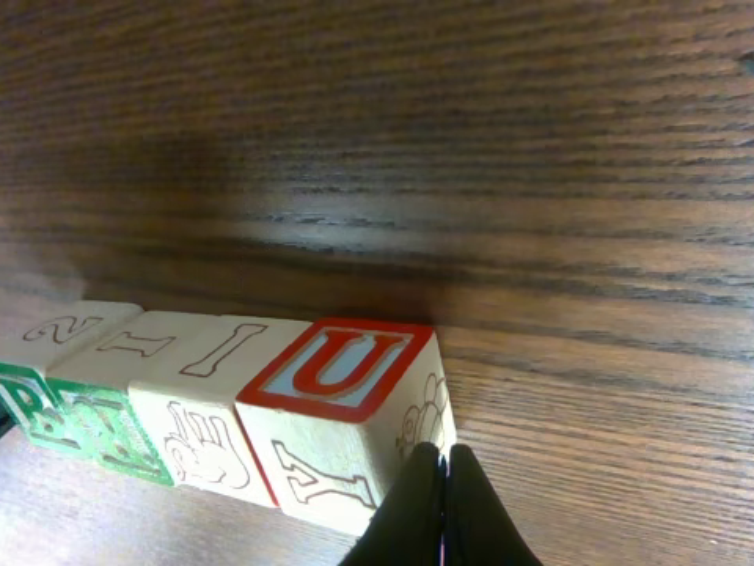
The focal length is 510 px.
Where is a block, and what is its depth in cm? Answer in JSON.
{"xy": [341, 403], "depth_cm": 9.0}
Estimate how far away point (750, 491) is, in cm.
9.6
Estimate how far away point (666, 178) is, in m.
0.077
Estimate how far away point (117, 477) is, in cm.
21.0
